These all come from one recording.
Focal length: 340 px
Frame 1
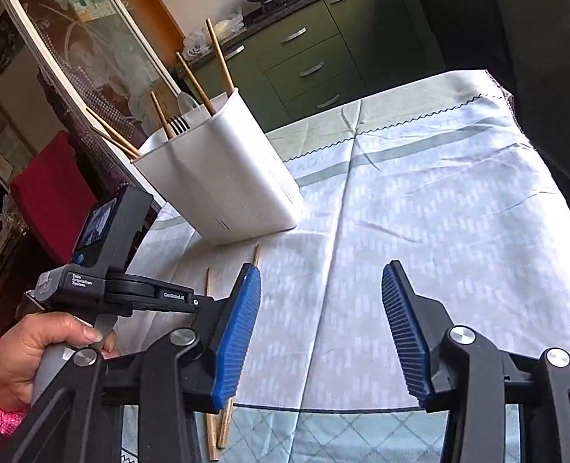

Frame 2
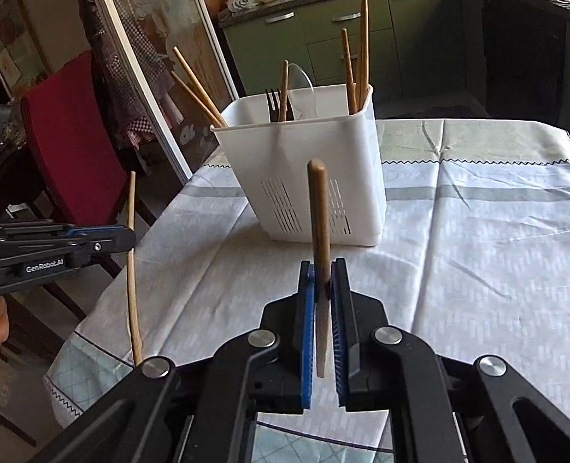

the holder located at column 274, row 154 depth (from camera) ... 28.7 cm
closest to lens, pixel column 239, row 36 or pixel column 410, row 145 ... pixel column 410, row 145
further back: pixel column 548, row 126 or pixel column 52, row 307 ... pixel column 52, row 307
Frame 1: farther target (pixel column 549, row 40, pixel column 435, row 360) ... pixel column 549, row 40
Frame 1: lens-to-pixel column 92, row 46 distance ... 101.0 cm
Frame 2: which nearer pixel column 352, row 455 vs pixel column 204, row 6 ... pixel column 352, row 455
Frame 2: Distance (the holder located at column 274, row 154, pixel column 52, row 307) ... 192.8 cm
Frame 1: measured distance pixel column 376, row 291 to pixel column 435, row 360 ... 20.1 cm
